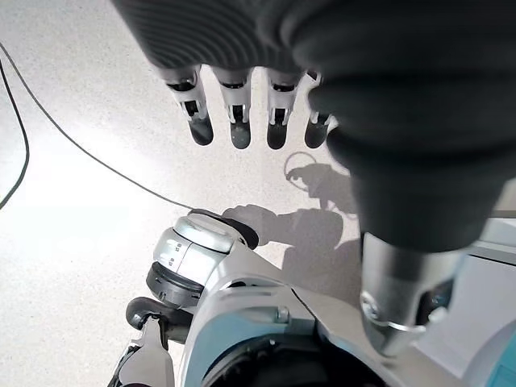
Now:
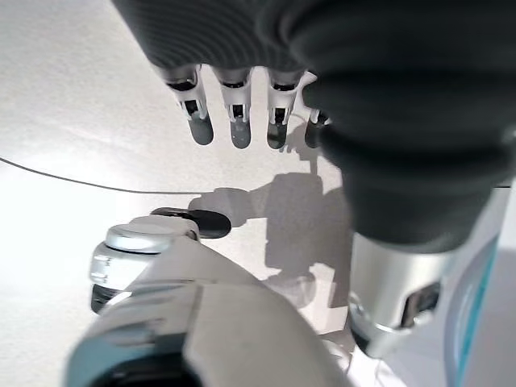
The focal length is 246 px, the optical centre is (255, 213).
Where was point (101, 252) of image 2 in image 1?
[171, 237]
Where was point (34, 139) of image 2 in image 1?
[110, 123]
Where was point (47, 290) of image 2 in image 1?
[78, 259]
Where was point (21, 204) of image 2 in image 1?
[81, 176]
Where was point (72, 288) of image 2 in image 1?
[101, 263]
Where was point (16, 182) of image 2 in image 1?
[83, 156]
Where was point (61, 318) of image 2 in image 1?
[83, 290]
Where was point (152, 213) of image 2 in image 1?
[191, 212]
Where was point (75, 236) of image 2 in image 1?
[118, 216]
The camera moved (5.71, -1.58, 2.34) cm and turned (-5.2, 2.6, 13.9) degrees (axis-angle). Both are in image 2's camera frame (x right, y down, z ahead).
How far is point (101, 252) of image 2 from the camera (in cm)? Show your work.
Match in image 1: (171, 237)
Lens distortion: small
With the camera's turn undone = (171, 237) rotated by (5.2, -2.6, -13.9) degrees = (165, 236)
Shift in x = 165 - 101 = 64 px
Pixels from centre = 165 - 255 = -90 px
Depth = (focal length * move right - pixels from centre * move ahead) / shift = (246 * 5.71 - (-90) * 2.34) / 64 = (1404.66 - (-210.6)) / 64 = 1615.26 / 64 = 25.2 cm
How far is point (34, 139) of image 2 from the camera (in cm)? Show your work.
Match in image 1: (110, 123)
Lens distortion: small
With the camera's turn undone = (110, 123) rotated by (5.2, -2.6, -13.9) degrees = (68, 136)
Shift in x = 68 - 34 = 34 px
Pixels from centre = 68 - 255 = -187 px
Depth = (focal length * move right - pixels from centre * move ahead) / shift = (246 * 5.71 - (-187) * 2.34) / 34 = (1404.66 - (-437.58)) / 34 = 1842.24 / 34 = 54.2 cm
